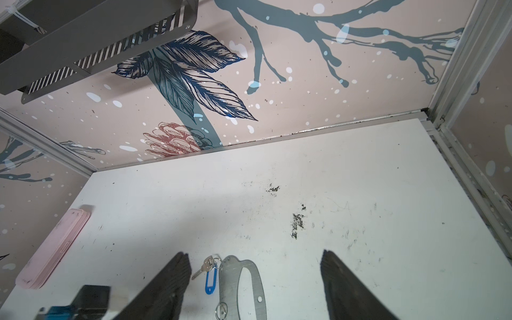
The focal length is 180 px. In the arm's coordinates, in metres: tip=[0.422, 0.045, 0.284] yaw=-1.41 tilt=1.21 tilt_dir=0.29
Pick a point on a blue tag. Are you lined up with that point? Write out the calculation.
Blue tag: at (208, 289)
Spot straight below the gripper: (309, 306)
Gap right in the image: about -0.186 m
Gap up in the image: about 0.026 m
Image right, in the arm's axes = (cos(yaw), sin(yaw)) = (cos(-1.41), sin(-1.41)) = (0.160, -0.987)
Image up, in the arm's axes = (-sin(yaw), cos(yaw)) = (0.987, 0.160)
Move = gap right * image right + gap up * image up = -0.186 * (0.160, -0.987) + 0.026 * (0.987, 0.160) = (-0.004, 0.188) m
Goal = tip + move = (0.422, 0.045) + (-0.004, 0.188) = (0.418, 0.233) m
Length of the move = sqrt((-0.004)^2 + 0.188^2) = 0.188 m
Lined up (within 0.02 m)? 0.188 >= 0.02, so no
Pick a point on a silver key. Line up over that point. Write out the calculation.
Silver key: at (207, 267)
Spot straight below the gripper: (309, 306)
Gap right in the image: about -0.197 m
Gap up in the image: about 0.062 m
Image right, in the arm's axes = (cos(yaw), sin(yaw)) = (cos(-1.41), sin(-1.41)) = (0.160, -0.987)
Image up, in the arm's axes = (-sin(yaw), cos(yaw)) = (0.987, 0.160)
Move = gap right * image right + gap up * image up = -0.197 * (0.160, -0.987) + 0.062 * (0.987, 0.160) = (0.030, 0.204) m
Goal = tip + move = (0.422, 0.045) + (0.030, 0.204) = (0.452, 0.249) m
Length of the move = sqrt(0.030^2 + 0.204^2) = 0.206 m
Lined up before moving (within 0.02 m)? 0.206 >= 0.02, so no
